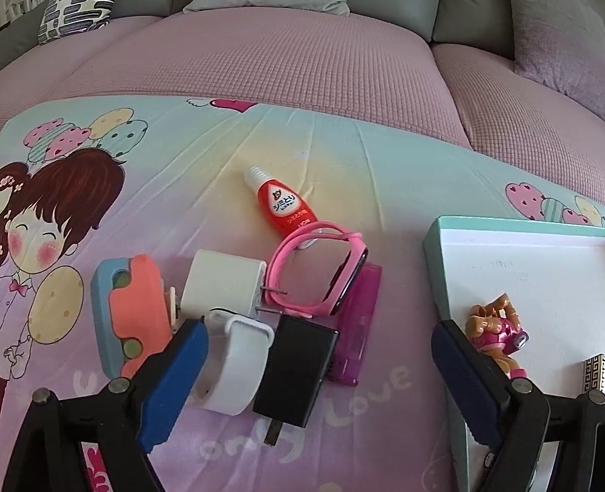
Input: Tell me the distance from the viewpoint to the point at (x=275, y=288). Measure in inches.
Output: 6.9 inches.
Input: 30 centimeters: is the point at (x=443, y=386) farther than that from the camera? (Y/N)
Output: N.
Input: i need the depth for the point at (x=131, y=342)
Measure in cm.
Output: 12.7 centimeters.
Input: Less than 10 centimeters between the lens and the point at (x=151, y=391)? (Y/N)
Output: Y.
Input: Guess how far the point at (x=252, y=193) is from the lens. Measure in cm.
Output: 23.0 centimeters.
